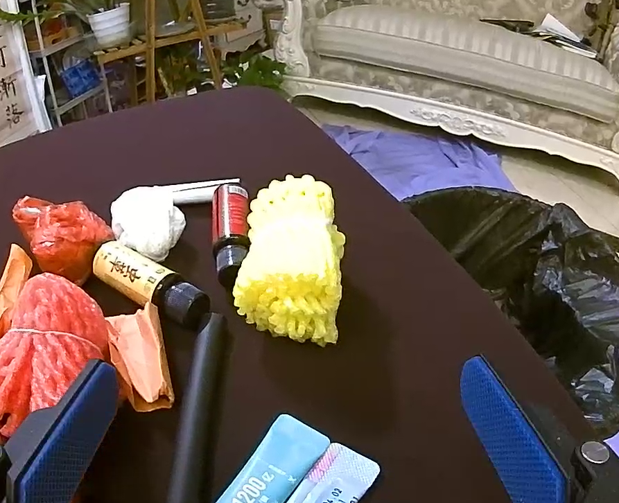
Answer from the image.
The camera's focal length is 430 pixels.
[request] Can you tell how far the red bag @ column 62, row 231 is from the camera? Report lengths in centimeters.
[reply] Depth: 19.4 centimeters.
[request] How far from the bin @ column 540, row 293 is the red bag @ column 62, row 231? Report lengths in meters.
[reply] Around 0.424 meters.
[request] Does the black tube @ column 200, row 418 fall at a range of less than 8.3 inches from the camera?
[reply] Yep.
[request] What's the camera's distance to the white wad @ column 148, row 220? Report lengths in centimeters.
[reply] Estimated at 21.7 centimeters.
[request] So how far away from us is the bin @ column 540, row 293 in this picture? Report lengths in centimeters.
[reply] Looks like 39.5 centimeters.
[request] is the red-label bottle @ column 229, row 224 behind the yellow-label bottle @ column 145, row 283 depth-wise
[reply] Yep.
